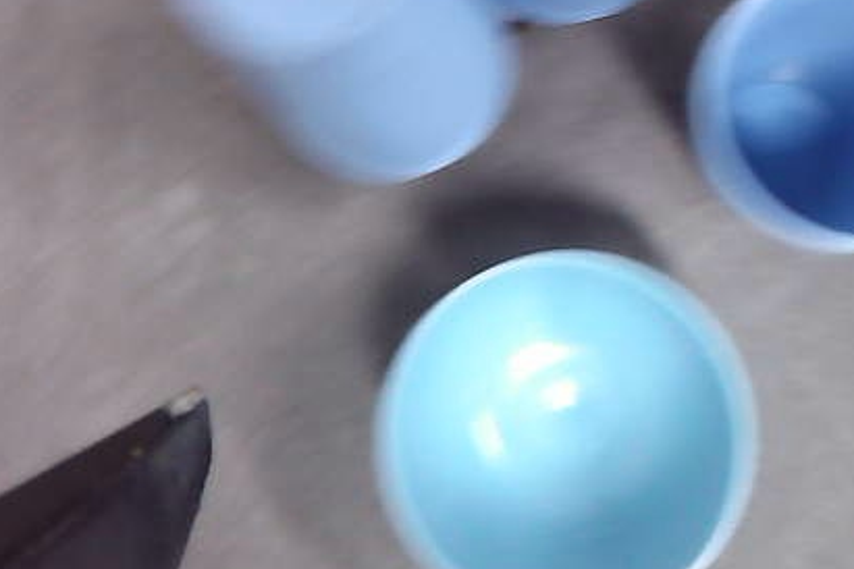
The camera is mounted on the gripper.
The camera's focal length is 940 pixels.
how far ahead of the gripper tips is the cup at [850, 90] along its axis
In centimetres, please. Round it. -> 23 centimetres or so.
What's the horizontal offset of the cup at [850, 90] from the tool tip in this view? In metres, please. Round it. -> Maybe 0.10 metres right.
